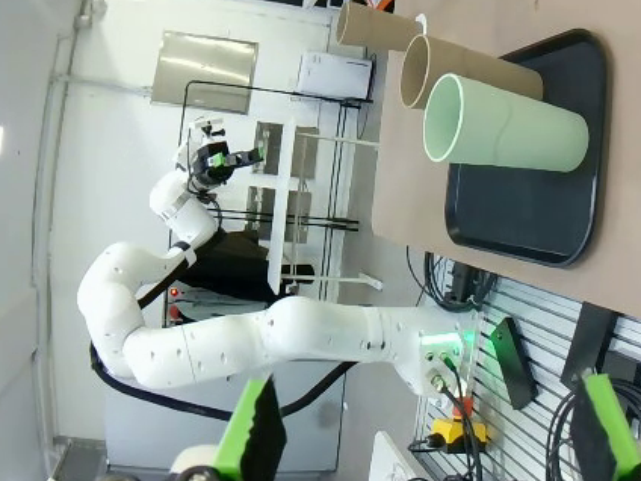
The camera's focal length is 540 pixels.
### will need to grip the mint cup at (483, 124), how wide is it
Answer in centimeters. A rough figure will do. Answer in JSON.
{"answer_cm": 7}

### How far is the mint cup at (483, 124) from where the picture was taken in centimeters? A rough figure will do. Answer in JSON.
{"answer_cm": 48}

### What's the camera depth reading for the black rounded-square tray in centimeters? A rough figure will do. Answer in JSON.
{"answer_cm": 63}

